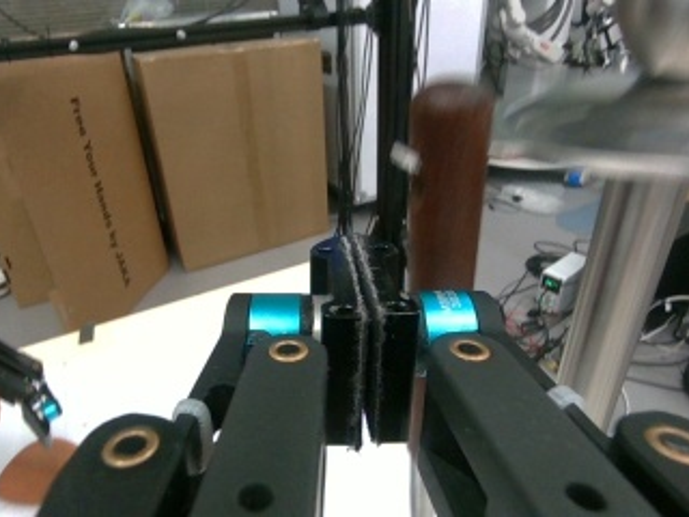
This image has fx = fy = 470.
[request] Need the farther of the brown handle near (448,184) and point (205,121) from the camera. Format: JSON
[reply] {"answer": "point (205,121)"}
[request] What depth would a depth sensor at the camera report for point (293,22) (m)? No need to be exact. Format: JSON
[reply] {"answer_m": 1.3}
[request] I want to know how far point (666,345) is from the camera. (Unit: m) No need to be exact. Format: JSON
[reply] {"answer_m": 1.6}
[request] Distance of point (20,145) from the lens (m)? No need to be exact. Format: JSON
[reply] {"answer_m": 1.2}
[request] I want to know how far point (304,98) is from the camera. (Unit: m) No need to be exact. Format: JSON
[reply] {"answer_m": 2.0}
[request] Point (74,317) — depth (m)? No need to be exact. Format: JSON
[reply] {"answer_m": 1.5}
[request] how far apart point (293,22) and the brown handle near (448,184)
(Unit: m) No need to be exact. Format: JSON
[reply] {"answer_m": 1.3}
